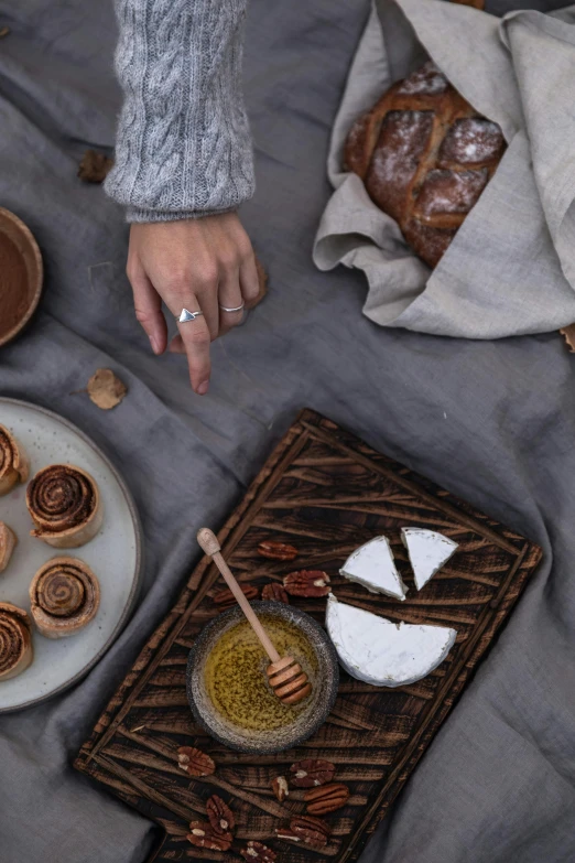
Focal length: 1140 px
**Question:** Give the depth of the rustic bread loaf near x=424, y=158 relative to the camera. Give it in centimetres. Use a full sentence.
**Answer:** The distance between the lens and the rustic bread loaf near x=424, y=158 is 103 centimetres.

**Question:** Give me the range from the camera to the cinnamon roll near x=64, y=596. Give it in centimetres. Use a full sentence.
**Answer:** The cinnamon roll near x=64, y=596 has a depth from the camera of 95 centimetres.

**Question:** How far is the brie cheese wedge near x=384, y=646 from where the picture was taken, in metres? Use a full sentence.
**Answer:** Along the camera's viewing axis, the brie cheese wedge near x=384, y=646 is 0.95 metres out.

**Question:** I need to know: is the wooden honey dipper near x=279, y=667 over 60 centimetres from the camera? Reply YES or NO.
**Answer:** YES

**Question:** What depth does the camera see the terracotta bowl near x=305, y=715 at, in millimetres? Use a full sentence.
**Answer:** The range from the camera to the terracotta bowl near x=305, y=715 is 925 millimetres.

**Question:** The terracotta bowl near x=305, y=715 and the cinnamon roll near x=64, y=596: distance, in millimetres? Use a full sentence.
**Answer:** The distance of the terracotta bowl near x=305, y=715 from the cinnamon roll near x=64, y=596 is about 221 millimetres.

